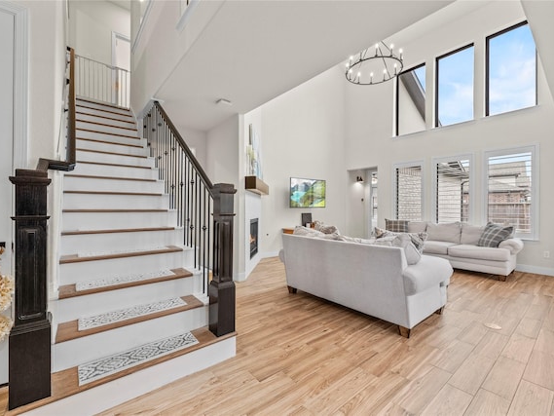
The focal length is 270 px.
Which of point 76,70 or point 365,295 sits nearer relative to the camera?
point 365,295

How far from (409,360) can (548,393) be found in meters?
0.78

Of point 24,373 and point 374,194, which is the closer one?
point 24,373

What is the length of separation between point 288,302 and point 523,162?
5.37 metres

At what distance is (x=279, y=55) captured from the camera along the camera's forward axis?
2417 millimetres

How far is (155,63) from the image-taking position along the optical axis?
11.2ft

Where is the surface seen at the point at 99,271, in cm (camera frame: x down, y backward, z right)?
(53, -217, -148)

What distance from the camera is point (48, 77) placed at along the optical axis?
1.84 meters

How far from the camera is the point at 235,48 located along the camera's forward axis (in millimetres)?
2338

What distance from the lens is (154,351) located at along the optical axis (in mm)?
1821

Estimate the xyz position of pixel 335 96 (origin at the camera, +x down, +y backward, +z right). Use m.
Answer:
(-3.35, -8.14, 1.75)

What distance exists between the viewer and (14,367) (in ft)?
4.27

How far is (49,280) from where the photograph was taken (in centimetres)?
184

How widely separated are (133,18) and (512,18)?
730 centimetres

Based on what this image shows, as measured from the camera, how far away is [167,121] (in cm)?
306

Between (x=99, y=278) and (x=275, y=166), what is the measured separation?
4.83 metres

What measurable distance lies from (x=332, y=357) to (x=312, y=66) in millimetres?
2592

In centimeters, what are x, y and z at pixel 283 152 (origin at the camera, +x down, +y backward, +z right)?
(-139, -670, 16)

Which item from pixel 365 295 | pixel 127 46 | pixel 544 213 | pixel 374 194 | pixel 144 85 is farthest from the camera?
pixel 374 194

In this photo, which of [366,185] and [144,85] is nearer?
[144,85]

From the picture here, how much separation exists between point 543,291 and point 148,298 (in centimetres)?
511

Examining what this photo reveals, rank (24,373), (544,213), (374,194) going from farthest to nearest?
(374,194) → (544,213) → (24,373)

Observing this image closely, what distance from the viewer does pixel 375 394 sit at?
1731mm
